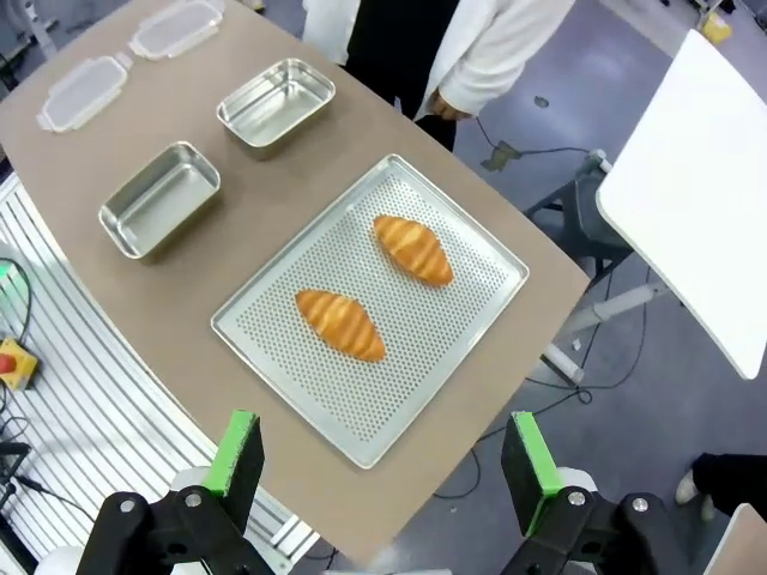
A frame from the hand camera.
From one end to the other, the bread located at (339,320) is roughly 13 cm.
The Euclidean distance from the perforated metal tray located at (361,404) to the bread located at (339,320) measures 12 cm.
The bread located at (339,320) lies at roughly 58 cm from the camera.
